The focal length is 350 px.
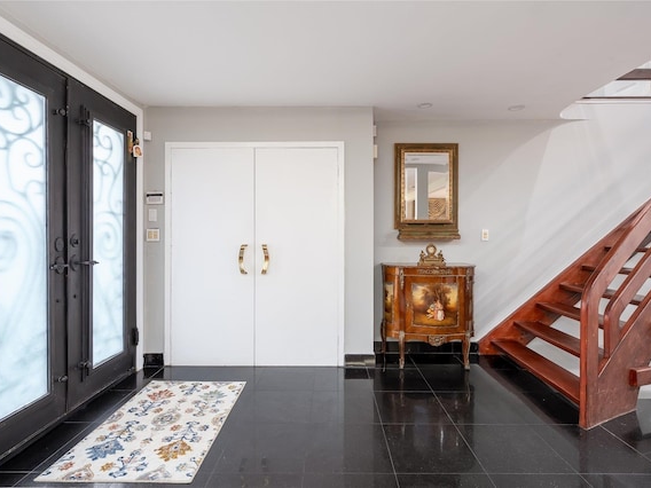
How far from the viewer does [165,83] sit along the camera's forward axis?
2761mm

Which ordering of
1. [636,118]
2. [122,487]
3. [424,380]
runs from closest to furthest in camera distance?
[122,487] < [424,380] < [636,118]

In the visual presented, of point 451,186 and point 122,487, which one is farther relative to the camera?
point 451,186

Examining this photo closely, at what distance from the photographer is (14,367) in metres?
1.98

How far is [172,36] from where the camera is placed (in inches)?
83.2

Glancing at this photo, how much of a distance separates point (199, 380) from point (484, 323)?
2824 millimetres

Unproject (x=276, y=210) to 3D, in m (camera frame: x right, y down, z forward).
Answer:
(-0.45, -0.32, 3.23)

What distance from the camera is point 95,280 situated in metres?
2.63

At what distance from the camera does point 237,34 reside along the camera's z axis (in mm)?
2093

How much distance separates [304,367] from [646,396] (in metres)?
2.77

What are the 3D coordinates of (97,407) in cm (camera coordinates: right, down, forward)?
(-161, 116, 250)

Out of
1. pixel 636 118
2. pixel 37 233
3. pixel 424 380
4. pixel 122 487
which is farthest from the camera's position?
pixel 636 118

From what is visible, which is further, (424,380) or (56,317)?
(424,380)

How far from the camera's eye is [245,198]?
3241 mm

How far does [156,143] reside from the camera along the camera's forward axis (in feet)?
10.7

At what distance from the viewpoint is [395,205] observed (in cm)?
362

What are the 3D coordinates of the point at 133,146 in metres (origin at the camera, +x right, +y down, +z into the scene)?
(-1.68, -0.86, 3.07)

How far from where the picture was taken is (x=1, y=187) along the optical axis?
1.90 m

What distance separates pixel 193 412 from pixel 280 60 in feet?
8.15

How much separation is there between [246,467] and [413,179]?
2.89 metres

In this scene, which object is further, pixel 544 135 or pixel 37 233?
pixel 544 135

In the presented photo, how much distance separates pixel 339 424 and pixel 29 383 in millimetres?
1875

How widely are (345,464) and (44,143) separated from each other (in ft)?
8.46
